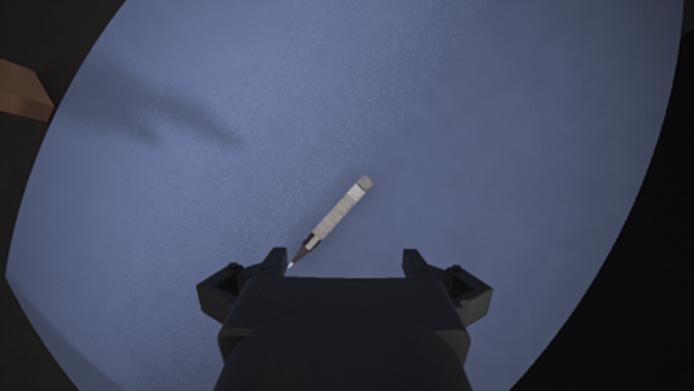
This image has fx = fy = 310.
Find the distance between pixel column 344, row 206 and the camera. (Unit: cm) Digits only. 24.1
Measure how far the pen @ column 333, row 217 and pixel column 144, row 217 are from each other. (Unit: cm) Digits only. 19.0
In this image, which is closer: the pen @ column 333, row 217 or pixel column 7, row 289? pen @ column 333, row 217
Hey, which is nearer the camera, pixel column 581, row 294 or pixel column 682, row 136? pixel column 581, row 294
Quick one: depth of pixel column 144, row 217? (Unit: cm) Digits only. 26.5
Need depth of pixel column 330, row 155 from the camera. (Unit: cm) Digits only. 25.4
Straight-line distance, pixel column 682, row 136 to pixel column 102, row 248? (Unit: cm) Digits only. 106.3
What's the camera depth reading for pixel column 102, row 248? (Unit: cm) Digits only. 26.9
